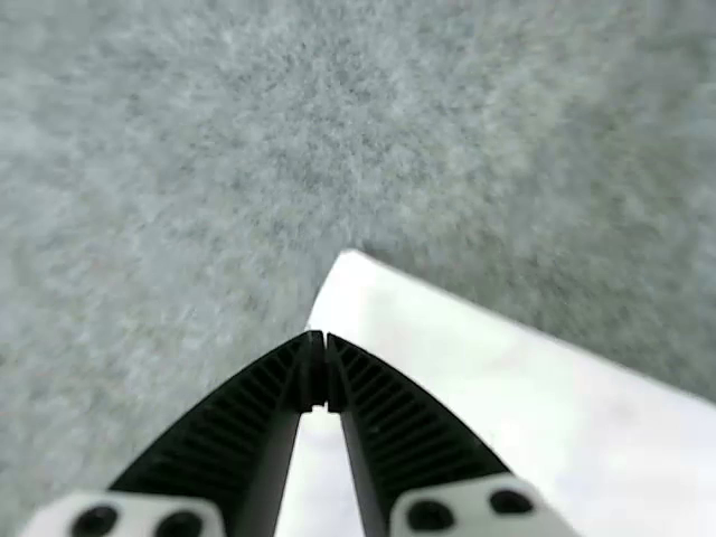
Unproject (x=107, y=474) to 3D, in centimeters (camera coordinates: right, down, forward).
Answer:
(-7.6, 6.9, 16.5)

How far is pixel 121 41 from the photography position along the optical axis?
124 millimetres

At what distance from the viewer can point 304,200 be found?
141 mm

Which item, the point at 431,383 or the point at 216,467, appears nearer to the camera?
the point at 216,467

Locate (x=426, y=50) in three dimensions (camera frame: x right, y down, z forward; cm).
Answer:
(2.1, -5.4, 13.0)

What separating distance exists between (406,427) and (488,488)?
0.019m

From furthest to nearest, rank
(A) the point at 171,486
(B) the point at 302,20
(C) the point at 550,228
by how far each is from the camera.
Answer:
(C) the point at 550,228 → (B) the point at 302,20 → (A) the point at 171,486

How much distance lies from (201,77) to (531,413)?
0.138 meters

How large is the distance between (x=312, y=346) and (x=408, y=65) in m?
0.075

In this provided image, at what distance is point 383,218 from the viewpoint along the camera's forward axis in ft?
0.475

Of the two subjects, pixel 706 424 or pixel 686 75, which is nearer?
pixel 686 75

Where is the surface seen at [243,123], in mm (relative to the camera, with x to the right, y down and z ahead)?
(-26, -36, 133)

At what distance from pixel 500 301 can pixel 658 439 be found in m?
0.074

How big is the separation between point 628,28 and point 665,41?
11mm

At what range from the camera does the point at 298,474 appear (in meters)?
0.166

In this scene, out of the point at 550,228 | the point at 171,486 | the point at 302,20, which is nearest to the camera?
the point at 171,486

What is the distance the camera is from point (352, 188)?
141 mm

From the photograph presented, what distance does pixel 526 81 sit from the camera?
5.31 inches

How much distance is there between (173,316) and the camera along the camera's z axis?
5.93 inches

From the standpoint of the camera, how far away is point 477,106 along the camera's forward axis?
0.136 m

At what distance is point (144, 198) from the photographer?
13.7 cm

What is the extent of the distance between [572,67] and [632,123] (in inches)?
0.95
